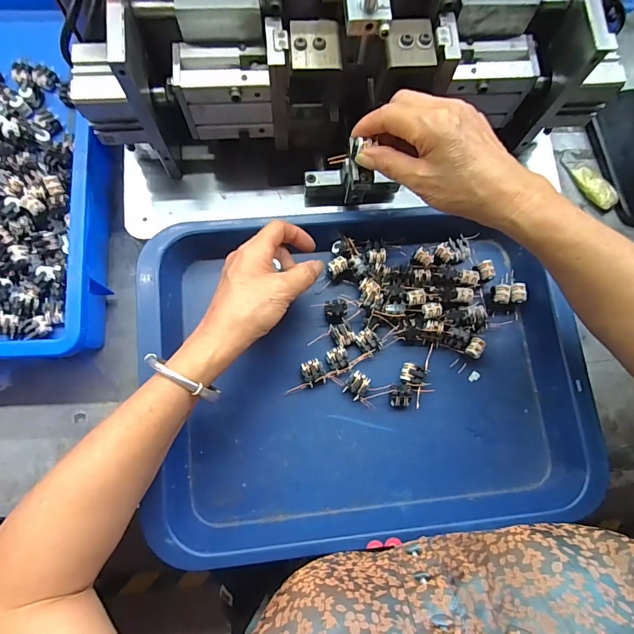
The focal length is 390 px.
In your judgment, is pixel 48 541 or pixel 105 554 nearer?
pixel 48 541

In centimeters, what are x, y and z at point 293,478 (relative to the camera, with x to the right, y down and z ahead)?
(-2.1, 14.8, 34.8)

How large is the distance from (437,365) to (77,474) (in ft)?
0.995

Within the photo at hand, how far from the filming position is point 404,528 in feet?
1.027

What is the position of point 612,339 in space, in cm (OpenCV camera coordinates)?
(22.0, 1.7, 28.7)

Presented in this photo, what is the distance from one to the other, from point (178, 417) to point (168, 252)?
0.158 m

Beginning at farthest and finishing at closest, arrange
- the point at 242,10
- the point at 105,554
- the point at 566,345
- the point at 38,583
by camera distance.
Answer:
the point at 566,345
the point at 242,10
the point at 105,554
the point at 38,583

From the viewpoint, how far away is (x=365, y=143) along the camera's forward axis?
31.6 centimetres

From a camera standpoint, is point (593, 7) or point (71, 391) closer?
point (593, 7)

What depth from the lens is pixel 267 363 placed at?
0.364 m

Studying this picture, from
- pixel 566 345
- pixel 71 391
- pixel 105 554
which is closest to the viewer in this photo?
pixel 105 554

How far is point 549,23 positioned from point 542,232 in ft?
0.696

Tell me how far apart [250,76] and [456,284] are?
25.0 centimetres

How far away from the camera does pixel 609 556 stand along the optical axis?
0.210m

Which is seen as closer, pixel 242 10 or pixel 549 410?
pixel 242 10

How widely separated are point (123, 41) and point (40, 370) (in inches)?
11.84

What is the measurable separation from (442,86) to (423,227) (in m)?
0.121

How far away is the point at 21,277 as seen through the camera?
0.397m

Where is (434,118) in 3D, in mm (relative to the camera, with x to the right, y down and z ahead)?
(77, -128, 264)

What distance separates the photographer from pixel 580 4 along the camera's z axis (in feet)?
1.019

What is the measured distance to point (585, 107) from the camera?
0.354 meters

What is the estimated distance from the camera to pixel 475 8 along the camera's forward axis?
1.002 feet

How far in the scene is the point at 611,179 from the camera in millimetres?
465
